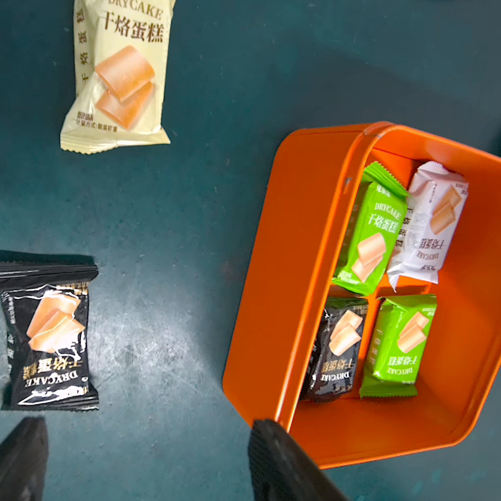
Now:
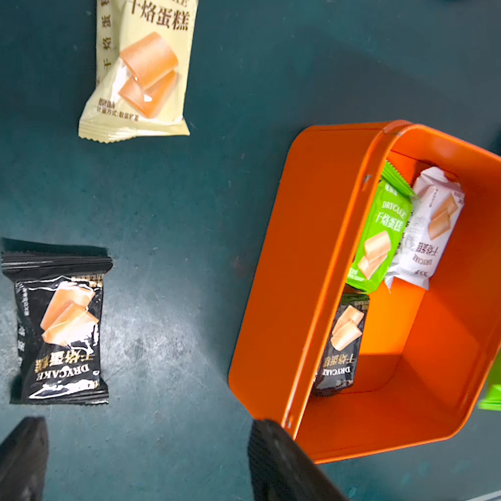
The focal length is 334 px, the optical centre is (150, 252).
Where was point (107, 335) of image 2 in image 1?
[96, 342]
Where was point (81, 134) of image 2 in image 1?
[63, 146]
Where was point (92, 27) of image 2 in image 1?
[70, 43]
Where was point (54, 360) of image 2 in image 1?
[42, 367]
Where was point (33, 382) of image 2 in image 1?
[22, 388]
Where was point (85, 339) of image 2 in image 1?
[72, 346]
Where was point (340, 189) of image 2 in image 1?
[323, 192]
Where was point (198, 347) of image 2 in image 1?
[190, 353]
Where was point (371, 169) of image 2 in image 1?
[351, 172]
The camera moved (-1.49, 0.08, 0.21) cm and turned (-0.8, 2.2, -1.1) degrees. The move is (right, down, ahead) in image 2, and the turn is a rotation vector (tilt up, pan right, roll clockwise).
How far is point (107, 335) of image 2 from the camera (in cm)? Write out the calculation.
Match in image 1: (96, 342)
Lens distortion: small, but non-square pixels can throw off triangulation
Estimated depth ≈ 19.2 cm
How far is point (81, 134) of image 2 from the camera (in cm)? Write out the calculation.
Match in image 1: (63, 146)
Lens distortion: small, but non-square pixels can throw off triangulation
Estimated depth ≈ 15.8 cm
